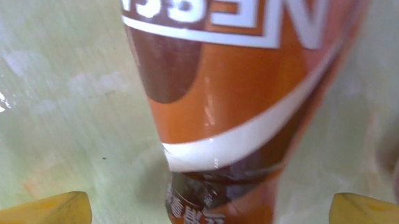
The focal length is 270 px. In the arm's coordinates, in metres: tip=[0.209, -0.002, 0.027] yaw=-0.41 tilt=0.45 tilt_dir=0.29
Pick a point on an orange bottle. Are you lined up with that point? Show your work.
Orange bottle: pixel (241, 76)
Spot straight below the gripper: (209, 189)
Gap right in the image ≈ -0.007 m (as if seen from straight overhead; perspective puts the point's pixel right of the landing spot)
Gap up in the image ≈ 0.045 m
Image right, in the arm's axes = (cos(yaw), sin(yaw)) = (cos(-0.41), sin(-0.41)) = (0.917, -0.399)
Image up, in the arm's axes = (-sin(yaw), cos(yaw)) = (0.399, 0.917)
Move = gap right × image right + gap up × image up = -0.007 × (0.917, -0.399) + 0.045 × (0.399, 0.917) = (0.012, 0.044) m
Goal = tip + move = (0.209, -0.002) + (0.012, 0.044) = (0.221, 0.042) m
Distance to move = √(0.012² + 0.044²) = 0.046 m
Lined up (within 0.02 m)? 0.046 ≥ 0.02, so no
